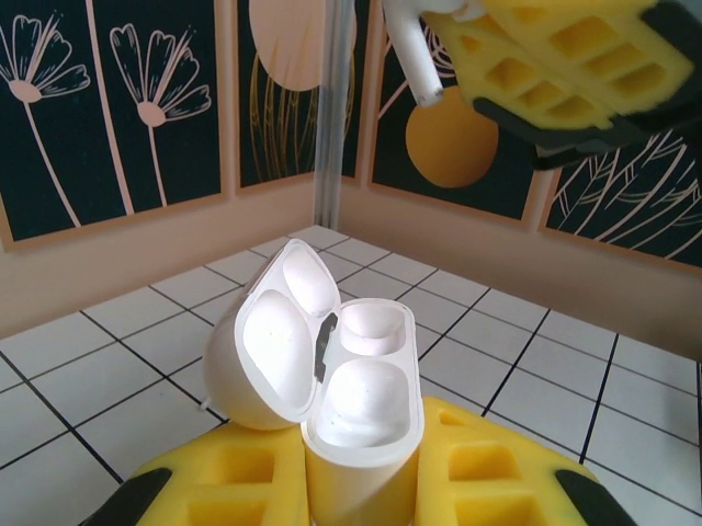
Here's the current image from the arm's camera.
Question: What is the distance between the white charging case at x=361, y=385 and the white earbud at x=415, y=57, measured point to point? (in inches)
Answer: 2.7 in

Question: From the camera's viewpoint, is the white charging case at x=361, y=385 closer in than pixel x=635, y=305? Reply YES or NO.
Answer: YES

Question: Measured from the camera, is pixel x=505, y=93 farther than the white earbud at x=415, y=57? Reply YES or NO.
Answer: YES

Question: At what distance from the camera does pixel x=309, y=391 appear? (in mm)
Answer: 78 mm

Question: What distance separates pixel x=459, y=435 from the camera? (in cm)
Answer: 7.2 cm

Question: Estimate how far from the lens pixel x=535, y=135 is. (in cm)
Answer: 12.7 cm

